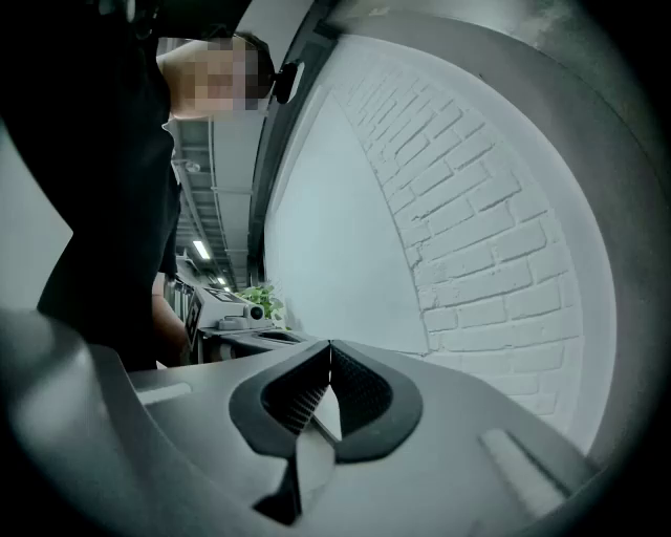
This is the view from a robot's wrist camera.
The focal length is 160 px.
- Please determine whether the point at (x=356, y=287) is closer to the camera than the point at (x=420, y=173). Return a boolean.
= False
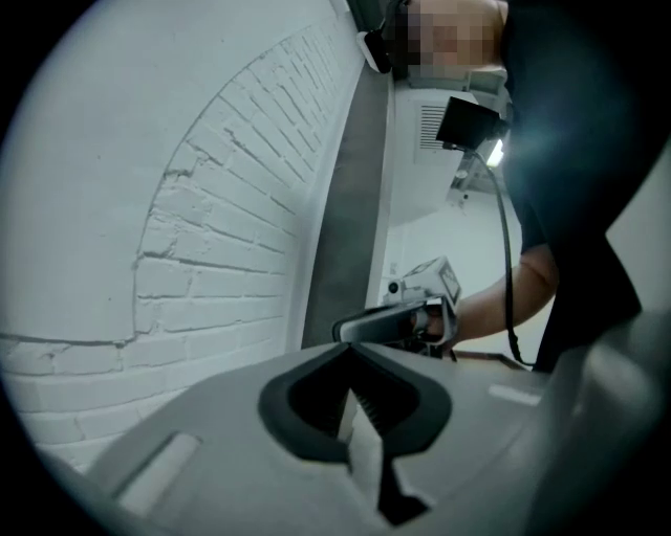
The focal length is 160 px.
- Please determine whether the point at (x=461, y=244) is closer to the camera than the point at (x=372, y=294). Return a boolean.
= False
